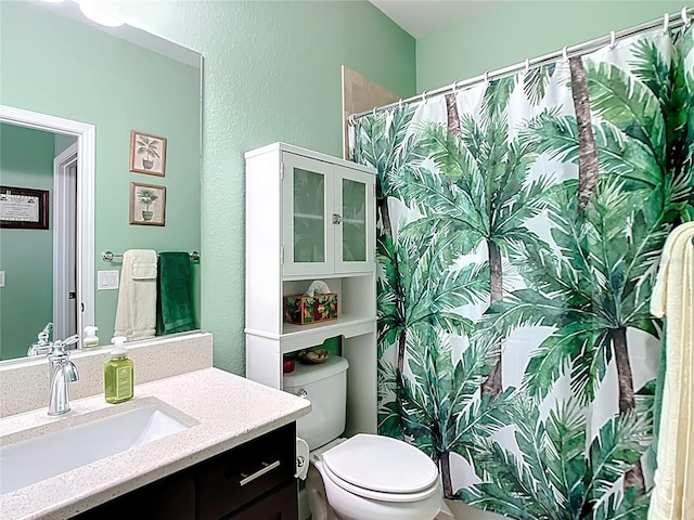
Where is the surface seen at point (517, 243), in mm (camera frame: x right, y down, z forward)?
(662, -65, 1540)

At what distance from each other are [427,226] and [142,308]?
46.1 inches

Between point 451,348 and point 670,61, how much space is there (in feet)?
4.10

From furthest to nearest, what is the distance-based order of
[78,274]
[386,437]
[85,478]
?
[386,437]
[78,274]
[85,478]

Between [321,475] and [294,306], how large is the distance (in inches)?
25.4

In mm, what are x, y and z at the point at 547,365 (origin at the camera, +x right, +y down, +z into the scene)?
(747, 395, 1481)

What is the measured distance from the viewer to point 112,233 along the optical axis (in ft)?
3.96

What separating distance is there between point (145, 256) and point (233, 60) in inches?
32.5

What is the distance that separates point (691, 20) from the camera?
4.06ft

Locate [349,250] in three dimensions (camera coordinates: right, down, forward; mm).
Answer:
(12, -41, 1786)

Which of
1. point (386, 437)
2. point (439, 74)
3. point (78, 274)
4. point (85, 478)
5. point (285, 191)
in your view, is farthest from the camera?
point (439, 74)

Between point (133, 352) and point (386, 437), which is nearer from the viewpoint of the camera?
point (133, 352)

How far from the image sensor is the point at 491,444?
1.62 metres

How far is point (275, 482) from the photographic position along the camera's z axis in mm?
996

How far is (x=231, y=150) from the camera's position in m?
1.52

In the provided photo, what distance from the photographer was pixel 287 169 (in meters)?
1.47

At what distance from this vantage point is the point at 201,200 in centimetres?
142

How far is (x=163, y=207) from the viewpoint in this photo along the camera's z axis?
4.35 feet

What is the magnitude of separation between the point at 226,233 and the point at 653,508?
168 cm

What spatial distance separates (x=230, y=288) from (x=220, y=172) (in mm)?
437

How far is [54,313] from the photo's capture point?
1.10 m

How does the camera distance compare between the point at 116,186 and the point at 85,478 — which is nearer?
the point at 85,478

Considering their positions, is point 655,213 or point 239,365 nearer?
point 655,213
